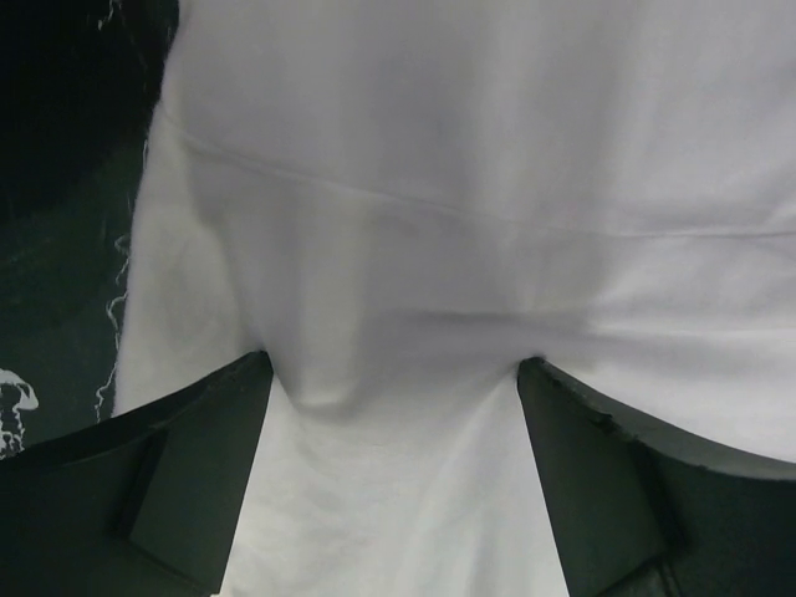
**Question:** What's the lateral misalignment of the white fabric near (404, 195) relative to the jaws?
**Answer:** right: 0.3 centimeters

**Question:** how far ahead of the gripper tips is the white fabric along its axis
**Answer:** 2.1 centimeters

